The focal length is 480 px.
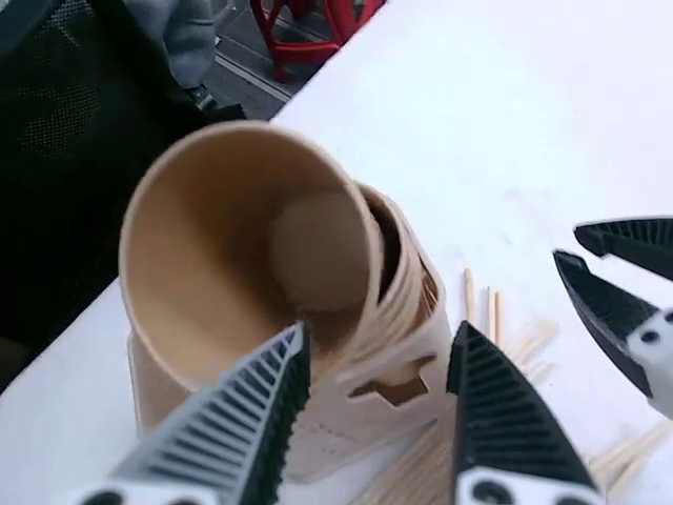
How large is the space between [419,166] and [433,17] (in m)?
0.14

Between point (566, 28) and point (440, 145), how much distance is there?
13.7 centimetres

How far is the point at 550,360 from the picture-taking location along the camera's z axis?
30.7 cm

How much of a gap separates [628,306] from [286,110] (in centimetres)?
32.3

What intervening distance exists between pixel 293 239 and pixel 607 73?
0.30 meters

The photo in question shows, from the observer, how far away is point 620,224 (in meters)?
0.18

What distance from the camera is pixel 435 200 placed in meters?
0.36

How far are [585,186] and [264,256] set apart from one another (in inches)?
9.77

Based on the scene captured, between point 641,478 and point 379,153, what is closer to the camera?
point 641,478

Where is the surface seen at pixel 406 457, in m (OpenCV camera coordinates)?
(0.051, 0.133, 0.303)

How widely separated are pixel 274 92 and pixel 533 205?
1059mm

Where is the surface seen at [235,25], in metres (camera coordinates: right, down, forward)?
(-0.263, -0.641, 1.396)

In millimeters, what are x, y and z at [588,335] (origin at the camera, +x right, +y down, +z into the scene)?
(167, 56, 306)

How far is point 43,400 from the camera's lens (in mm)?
383

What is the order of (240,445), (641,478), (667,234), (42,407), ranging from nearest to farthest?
(240,445) → (667,234) → (641,478) → (42,407)

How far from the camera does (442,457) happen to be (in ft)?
0.98

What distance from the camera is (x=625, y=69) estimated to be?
356 millimetres

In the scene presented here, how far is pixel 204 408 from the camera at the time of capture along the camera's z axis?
0.322 feet

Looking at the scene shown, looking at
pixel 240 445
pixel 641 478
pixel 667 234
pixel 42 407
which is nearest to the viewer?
pixel 240 445

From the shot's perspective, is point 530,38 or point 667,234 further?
point 530,38

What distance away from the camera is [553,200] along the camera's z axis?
338 millimetres

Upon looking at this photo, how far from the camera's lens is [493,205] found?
347 mm

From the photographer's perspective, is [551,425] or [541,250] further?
[541,250]
